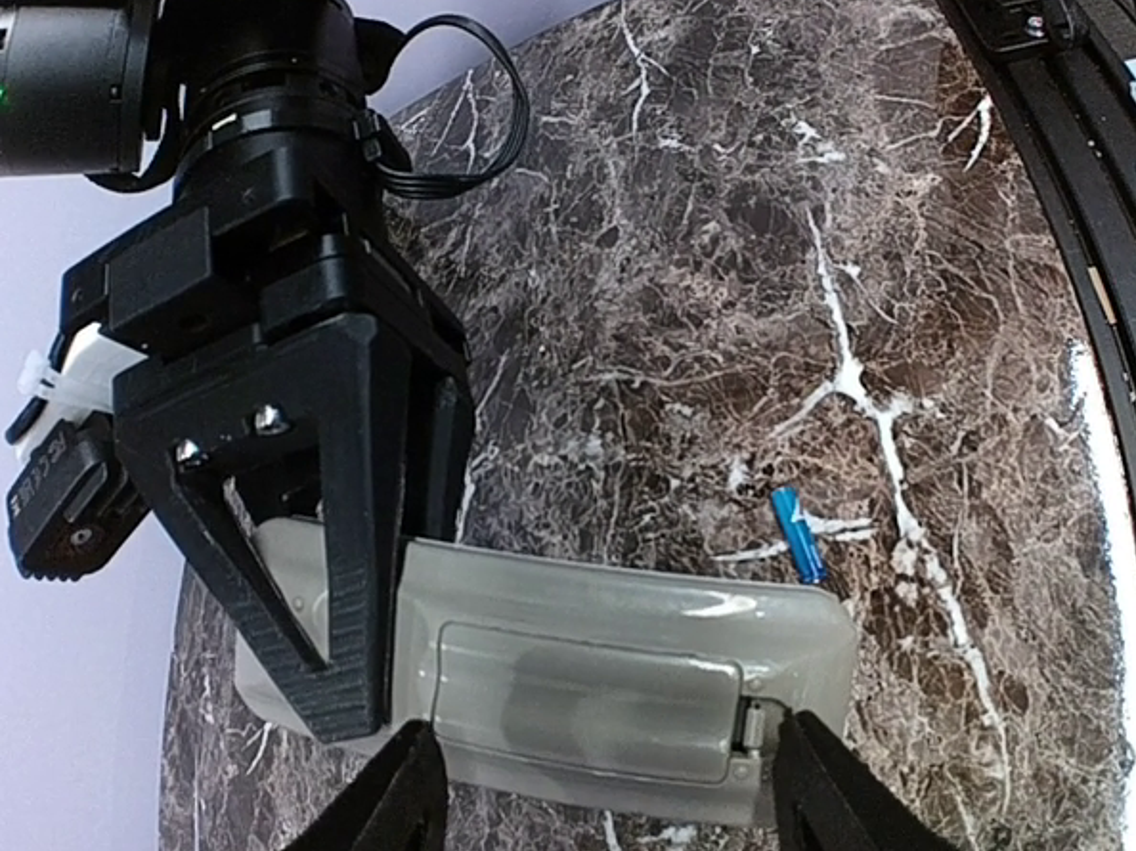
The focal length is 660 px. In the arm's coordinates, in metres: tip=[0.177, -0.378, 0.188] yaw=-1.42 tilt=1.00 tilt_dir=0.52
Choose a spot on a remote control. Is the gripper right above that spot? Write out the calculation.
Remote control: pixel (632, 658)
Going straight down, the gripper lands at: (653, 745)
Offset right in the image ≈ -0.002 m
Offset up in the image ≈ 0.016 m
Image right, in the arm's axes = (cos(yaw), sin(yaw)) = (cos(-1.42), sin(-1.42)) = (0.150, -0.989)
Image up, in the arm's axes = (-sin(yaw), cos(yaw)) = (0.989, 0.150)
Move = offset right × image right + offset up × image up = -0.002 × (0.150, -0.989) + 0.016 × (0.989, 0.150) = (0.016, 0.004) m
Target = tip + move = (0.177, -0.378) + (0.016, 0.004) = (0.193, -0.374) m
Distance to move = √(0.016² + 0.004²) = 0.016 m
Lined up (within 0.02 m)? 0.016 < 0.02, so yes
